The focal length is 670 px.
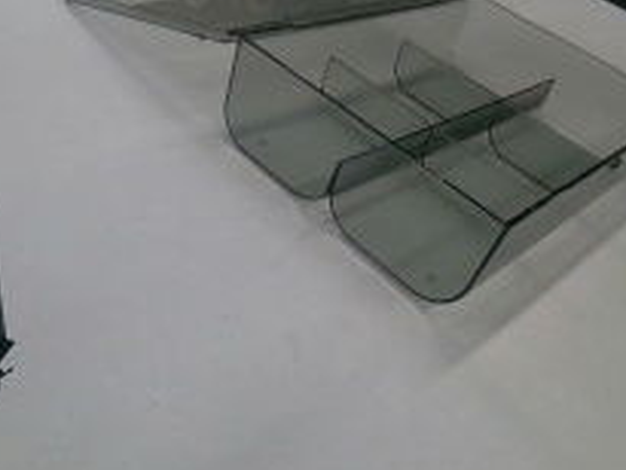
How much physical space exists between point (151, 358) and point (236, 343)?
0.03 m

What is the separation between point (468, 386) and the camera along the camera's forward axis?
0.697 feet

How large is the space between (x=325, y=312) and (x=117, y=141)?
0.11m

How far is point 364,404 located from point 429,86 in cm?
22.2

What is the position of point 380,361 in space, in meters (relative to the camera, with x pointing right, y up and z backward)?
(0.020, -0.039, -0.209)

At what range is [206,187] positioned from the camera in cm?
24.7

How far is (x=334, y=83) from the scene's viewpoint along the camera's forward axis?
0.31 metres

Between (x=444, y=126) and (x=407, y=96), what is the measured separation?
70mm

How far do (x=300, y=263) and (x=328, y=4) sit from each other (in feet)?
0.77

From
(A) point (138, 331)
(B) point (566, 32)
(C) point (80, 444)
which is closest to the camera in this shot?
(C) point (80, 444)

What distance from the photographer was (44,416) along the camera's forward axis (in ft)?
0.53

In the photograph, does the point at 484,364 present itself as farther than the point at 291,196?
No

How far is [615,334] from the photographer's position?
0.836 ft

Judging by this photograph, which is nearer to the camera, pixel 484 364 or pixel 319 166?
pixel 484 364

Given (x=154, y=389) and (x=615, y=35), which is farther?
(x=615, y=35)

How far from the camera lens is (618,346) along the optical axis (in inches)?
9.81

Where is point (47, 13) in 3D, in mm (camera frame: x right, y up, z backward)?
(-130, 108, -309)

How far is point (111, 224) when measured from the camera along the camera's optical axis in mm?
216

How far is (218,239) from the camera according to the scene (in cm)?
22.8

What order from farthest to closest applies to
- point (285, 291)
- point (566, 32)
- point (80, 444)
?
point (566, 32), point (285, 291), point (80, 444)

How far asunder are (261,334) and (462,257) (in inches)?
2.73

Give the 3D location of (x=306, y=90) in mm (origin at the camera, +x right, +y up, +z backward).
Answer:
(-3, 52, -235)

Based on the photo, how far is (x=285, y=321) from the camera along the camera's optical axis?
0.684 feet
